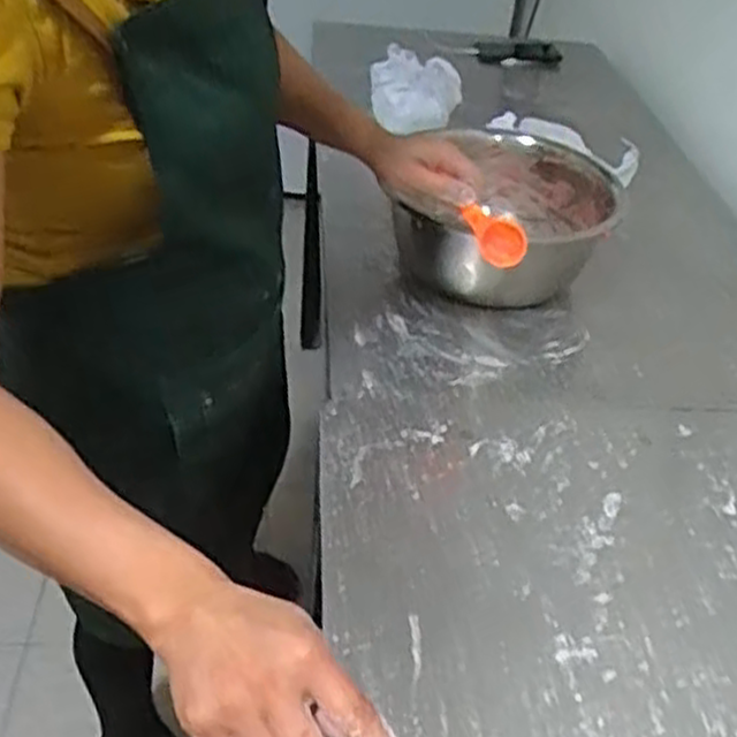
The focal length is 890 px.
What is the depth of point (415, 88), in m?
1.31
